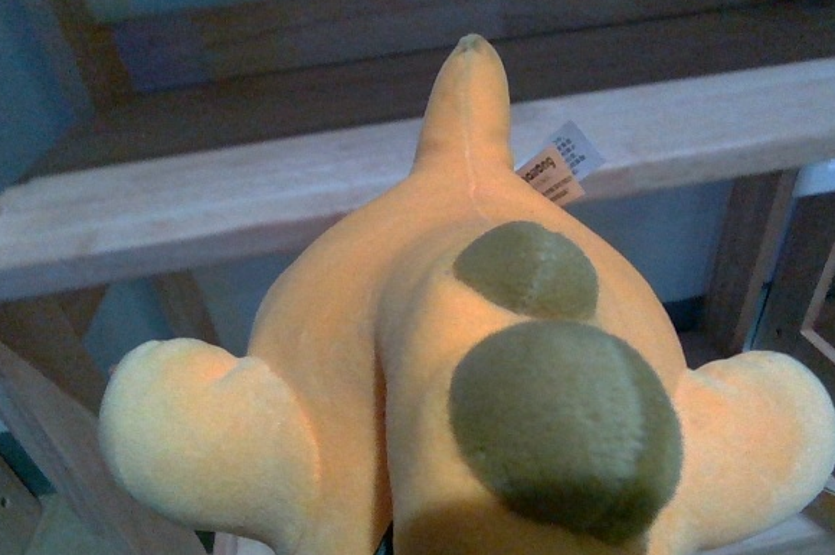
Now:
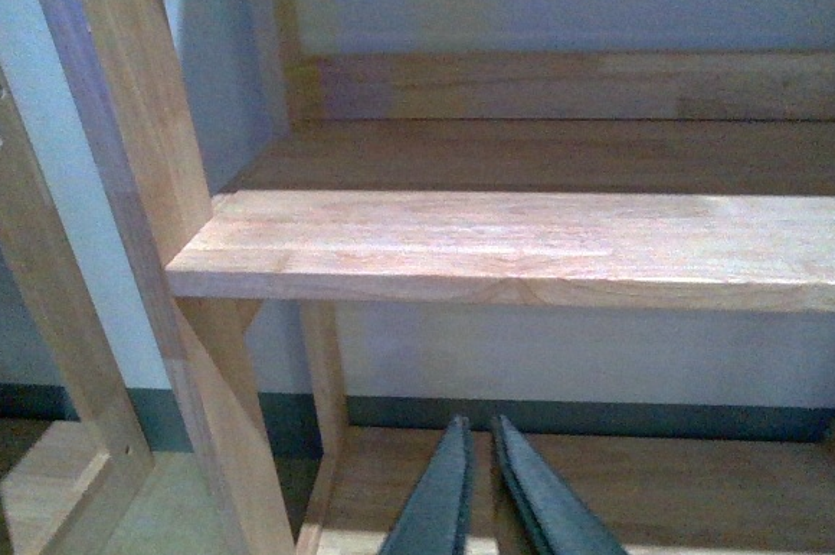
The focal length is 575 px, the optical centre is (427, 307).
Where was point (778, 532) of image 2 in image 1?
hidden
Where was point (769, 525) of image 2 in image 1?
hidden
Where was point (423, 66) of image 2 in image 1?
[231, 18]
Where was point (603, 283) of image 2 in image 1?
hidden
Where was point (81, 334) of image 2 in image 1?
out of view
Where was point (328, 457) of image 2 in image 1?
hidden
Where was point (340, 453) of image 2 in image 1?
hidden
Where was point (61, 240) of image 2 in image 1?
out of view
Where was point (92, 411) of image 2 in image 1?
out of view
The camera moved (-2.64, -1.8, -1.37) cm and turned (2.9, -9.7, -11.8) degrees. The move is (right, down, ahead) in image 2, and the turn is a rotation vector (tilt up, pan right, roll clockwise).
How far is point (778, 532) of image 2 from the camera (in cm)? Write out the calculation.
In image 1: hidden, so can't triangulate
Depth by eye ~ 61.1 cm
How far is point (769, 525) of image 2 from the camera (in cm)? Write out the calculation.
In image 1: hidden, so can't triangulate
Depth by eye ~ 62.0 cm
